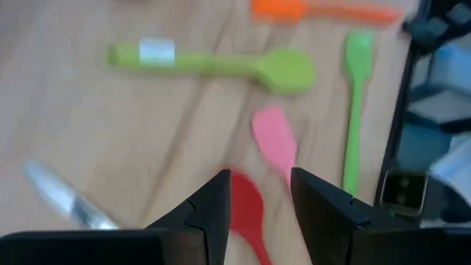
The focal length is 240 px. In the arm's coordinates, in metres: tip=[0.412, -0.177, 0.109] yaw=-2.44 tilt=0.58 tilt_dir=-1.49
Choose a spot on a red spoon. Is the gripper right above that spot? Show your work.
Red spoon: at (246, 202)
Spot straight below the gripper: (204, 169)
Offset right in the picture ~ 0.036 m
Offset up in the picture ~ -0.029 m
Picture right, in the arm's axes = (cos(yaw), sin(yaw)) = (cos(-2.44), sin(-2.44)) = (-0.764, -0.645)
Picture up, in the arm's axes = (-sin(yaw), cos(yaw)) = (0.645, -0.764)
Move = offset right * picture right + offset up * picture up = 0.036 * (-0.764, -0.645) + (-0.029) * (0.645, -0.764) = (-0.046, -0.001) m
Goal = tip + move = (0.412, -0.177) + (-0.046, -0.001) = (0.366, -0.178) m
Distance to move = sqrt((-0.046)**2 + (-0.001)**2) = 0.046 m
Lined up (within 0.02 m)? 0.046 >= 0.02, so no
